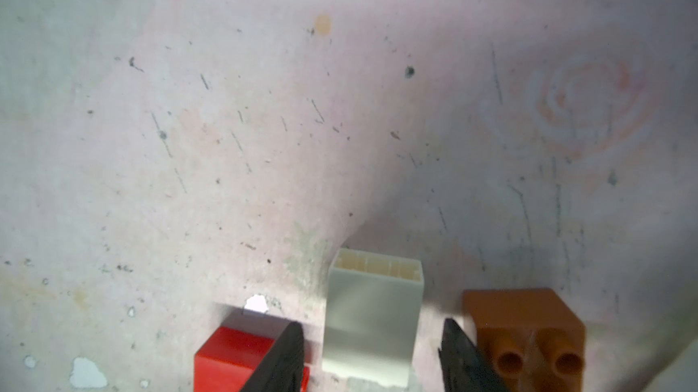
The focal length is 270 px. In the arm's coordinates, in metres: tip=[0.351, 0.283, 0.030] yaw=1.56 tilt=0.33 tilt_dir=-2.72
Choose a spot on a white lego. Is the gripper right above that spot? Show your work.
White lego: pixel (372, 319)
Going straight down, the gripper lands at: (364, 333)
Offset right in the picture ~ 0.003 m
Offset up in the picture ~ 0.005 m
Picture right, in the arm's axes = (cos(yaw), sin(yaw)) = (cos(1.56), sin(1.56)) = (0.011, 1.000)
Picture up, in the arm's axes = (-sin(yaw), cos(yaw)) = (-1.000, 0.011)
Move = offset right * picture right + offset up * picture up = 0.003 * (0.011, 1.000) + 0.005 * (-1.000, 0.011) = (-0.005, 0.003) m
New position = tip + move = (0.351, 0.283) + (-0.005, 0.003) = (0.346, 0.286) m
Distance to move = sqrt((-0.005)**2 + 0.003**2) = 0.006 m
Lined up (within 0.02 m)? 0.006 < 0.02, so yes
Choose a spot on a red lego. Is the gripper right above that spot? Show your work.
Red lego: pixel (233, 365)
Going straight down, the gripper lands at: (364, 333)
Offset right in the picture ~ -0.050 m
Offset up in the picture ~ -0.018 m
Picture right, in the arm's axes = (cos(yaw), sin(yaw)) = (cos(1.56), sin(1.56)) = (0.011, 1.000)
Picture up, in the arm's axes = (-sin(yaw), cos(yaw)) = (-1.000, 0.011)
Move = offset right * picture right + offset up * picture up = -0.050 * (0.011, 1.000) + (-0.018) * (-1.000, 0.011) = (0.017, -0.050) m
New position = tip + move = (0.351, 0.283) + (0.017, -0.050) = (0.368, 0.233) m
Distance to move = sqrt(0.017**2 + (-0.050)**2) = 0.053 m
Lined up (within 0.02 m)? 0.053 >= 0.02, so no
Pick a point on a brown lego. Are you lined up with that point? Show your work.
Brown lego: pixel (523, 324)
Going straight down, the gripper lands at: (364, 333)
Offset right in the picture ~ 0.051 m
Offset up in the picture ~ 0.009 m
Picture right, in the arm's axes = (cos(yaw), sin(yaw)) = (cos(1.56), sin(1.56)) = (0.011, 1.000)
Picture up, in the arm's axes = (-sin(yaw), cos(yaw)) = (-1.000, 0.011)
Move = offset right * picture right + offset up * picture up = 0.051 * (0.011, 1.000) + 0.009 * (-1.000, 0.011) = (-0.008, 0.051) m
New position = tip + move = (0.351, 0.283) + (-0.008, 0.051) = (0.343, 0.334) m
Distance to move = sqrt((-0.008)**2 + 0.051**2) = 0.052 m
Lined up (within 0.02 m)? 0.052 >= 0.02, so no
